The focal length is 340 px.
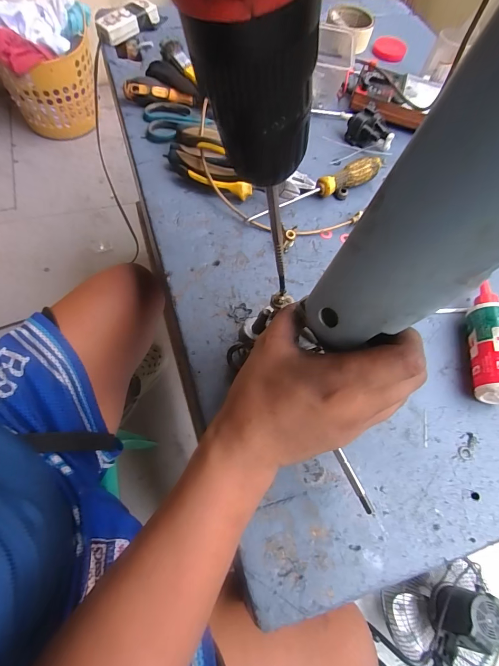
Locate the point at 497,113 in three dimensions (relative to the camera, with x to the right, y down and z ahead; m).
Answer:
(0.090, -0.079, 0.137)

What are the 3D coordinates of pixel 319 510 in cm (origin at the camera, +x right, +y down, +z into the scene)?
(6.4, 16.5, 31.0)

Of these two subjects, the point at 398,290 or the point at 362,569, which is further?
the point at 362,569

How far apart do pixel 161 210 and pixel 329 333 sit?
0.325 meters

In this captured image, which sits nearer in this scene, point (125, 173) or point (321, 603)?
point (321, 603)

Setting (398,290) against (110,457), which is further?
(110,457)

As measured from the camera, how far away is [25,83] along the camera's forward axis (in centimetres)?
128.6

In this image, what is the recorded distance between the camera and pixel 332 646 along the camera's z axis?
0.331 meters

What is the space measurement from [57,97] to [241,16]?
1.659m

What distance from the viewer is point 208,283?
414mm

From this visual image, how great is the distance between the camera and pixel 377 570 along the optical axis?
0.957 ft

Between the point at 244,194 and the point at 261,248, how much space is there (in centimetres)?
8.3

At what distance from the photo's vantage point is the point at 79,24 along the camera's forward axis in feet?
4.389

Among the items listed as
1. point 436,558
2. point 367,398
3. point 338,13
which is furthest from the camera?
point 338,13

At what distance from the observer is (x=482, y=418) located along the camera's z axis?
0.375 m

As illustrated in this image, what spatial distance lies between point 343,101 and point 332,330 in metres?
0.544

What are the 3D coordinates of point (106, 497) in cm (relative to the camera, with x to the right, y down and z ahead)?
(-18.1, 21.0, 41.0)

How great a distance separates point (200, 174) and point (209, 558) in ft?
1.483

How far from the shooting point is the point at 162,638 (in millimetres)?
194

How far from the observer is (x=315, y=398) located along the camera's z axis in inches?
8.35

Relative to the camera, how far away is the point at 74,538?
35.3cm

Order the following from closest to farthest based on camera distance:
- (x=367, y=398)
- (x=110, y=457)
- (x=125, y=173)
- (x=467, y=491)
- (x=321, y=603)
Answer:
1. (x=367, y=398)
2. (x=321, y=603)
3. (x=467, y=491)
4. (x=110, y=457)
5. (x=125, y=173)

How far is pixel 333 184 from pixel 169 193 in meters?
0.222
